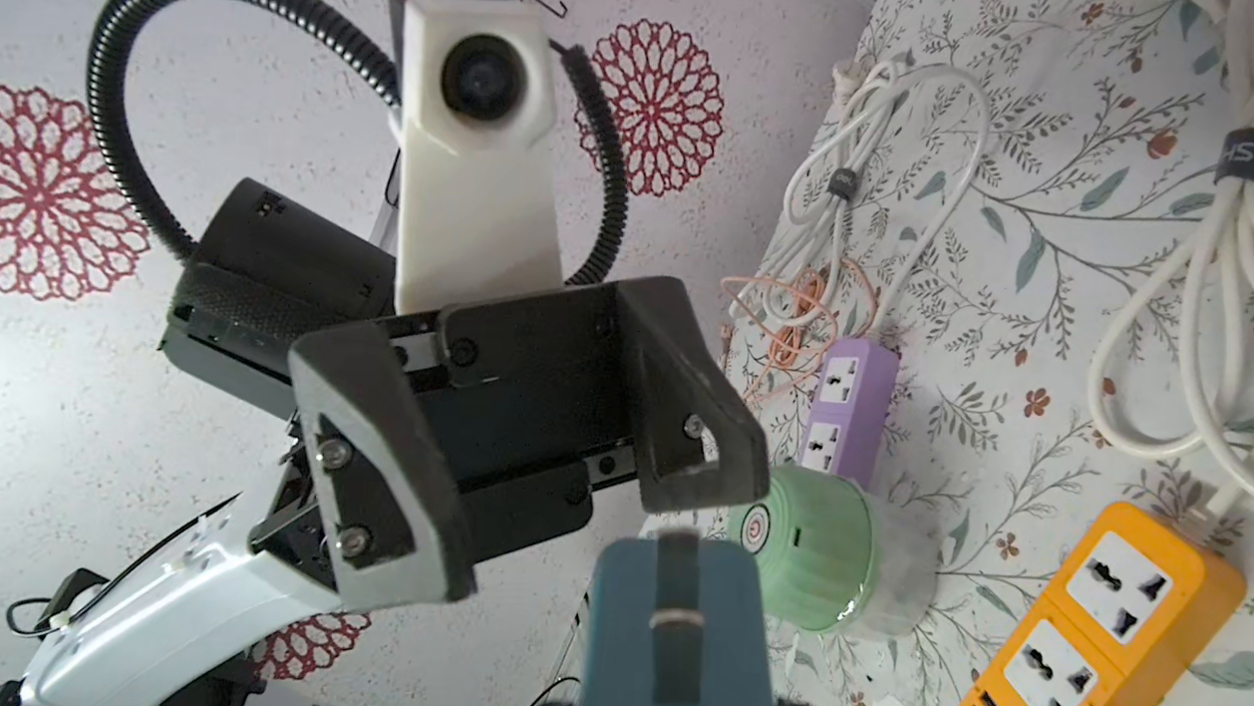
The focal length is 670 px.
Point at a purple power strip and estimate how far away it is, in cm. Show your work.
Pixel: (858, 367)
Opposite edges: (812, 399), (884, 419)
Size in the image = √((884 − 812)² + (419 − 399)²) = 75 px
Actual size ≈ 5.5 cm
Distance from the camera = focal length × actual size / size in the image = 670 × 5.5 / 75 = 49.1 cm
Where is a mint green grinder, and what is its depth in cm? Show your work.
Pixel: (845, 562)
Opposite edges: (800, 627), (866, 495)
Size in the image = √((866 − 800)² + (627 − 495)²) = 148 px
Actual size ≈ 8.1 cm
Distance from the camera = focal length × actual size / size in the image = 670 × 8.1 / 148 = 36.7 cm
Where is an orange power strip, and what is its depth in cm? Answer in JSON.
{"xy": [1144, 595], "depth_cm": 28.5}
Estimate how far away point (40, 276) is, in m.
0.598
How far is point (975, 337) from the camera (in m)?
0.449
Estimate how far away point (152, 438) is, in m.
0.661
